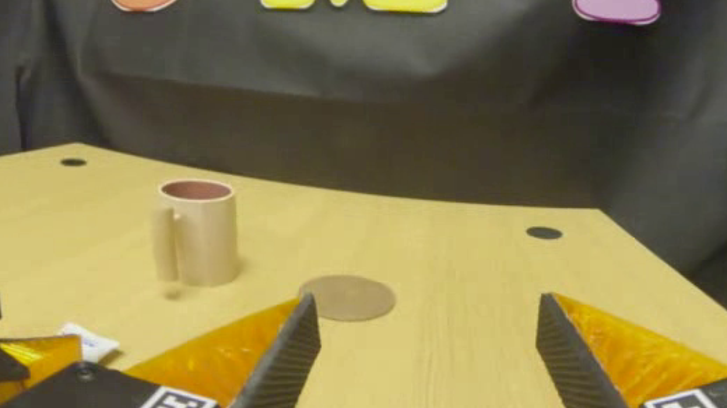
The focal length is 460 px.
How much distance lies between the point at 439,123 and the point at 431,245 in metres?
0.28

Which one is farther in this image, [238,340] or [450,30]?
[450,30]

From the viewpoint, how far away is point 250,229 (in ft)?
1.89

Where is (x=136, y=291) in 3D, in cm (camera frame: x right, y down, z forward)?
(-21.6, 10.6, 38.0)

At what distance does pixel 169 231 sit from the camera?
1.233ft

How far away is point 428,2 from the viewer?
0.69 meters

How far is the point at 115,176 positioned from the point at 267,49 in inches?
15.71

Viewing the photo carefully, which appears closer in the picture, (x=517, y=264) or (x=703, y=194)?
(x=517, y=264)

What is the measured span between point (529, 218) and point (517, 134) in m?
0.17

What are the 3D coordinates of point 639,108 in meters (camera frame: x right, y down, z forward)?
(0.465, -0.165, 0.639)

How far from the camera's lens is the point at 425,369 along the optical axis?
31.5 cm

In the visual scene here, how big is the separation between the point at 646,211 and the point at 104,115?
46.44 inches

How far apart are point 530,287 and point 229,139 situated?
2.088 ft

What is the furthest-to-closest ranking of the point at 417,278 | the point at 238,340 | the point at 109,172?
the point at 109,172 > the point at 417,278 > the point at 238,340

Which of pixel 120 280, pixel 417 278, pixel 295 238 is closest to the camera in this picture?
pixel 120 280

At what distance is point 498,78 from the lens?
2.252ft

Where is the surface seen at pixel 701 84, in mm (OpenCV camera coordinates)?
(577, -203, 583)

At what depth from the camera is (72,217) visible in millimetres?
527

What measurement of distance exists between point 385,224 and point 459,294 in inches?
8.73

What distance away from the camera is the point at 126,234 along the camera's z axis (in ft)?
1.66

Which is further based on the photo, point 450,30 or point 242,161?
point 242,161

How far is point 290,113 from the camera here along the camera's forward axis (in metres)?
0.80

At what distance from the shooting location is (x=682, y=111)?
2.007ft
